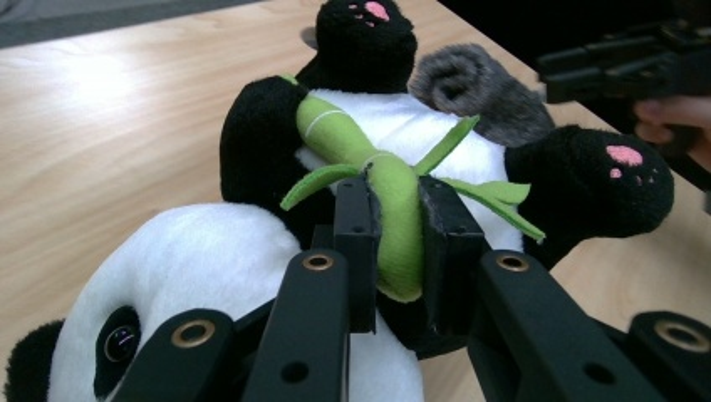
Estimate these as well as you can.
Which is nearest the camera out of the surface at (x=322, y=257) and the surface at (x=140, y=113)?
surface at (x=322, y=257)
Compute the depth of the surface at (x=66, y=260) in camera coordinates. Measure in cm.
20.1
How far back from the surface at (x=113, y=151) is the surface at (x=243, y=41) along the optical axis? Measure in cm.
11.2
